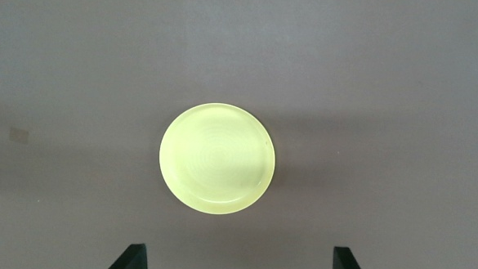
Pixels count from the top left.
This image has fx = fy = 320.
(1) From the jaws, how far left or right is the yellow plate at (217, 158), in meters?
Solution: 0.061 m left to line up with the yellow plate at (217, 158).
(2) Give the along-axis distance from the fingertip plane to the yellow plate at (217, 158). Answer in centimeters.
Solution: 36.0 cm along the approach axis.
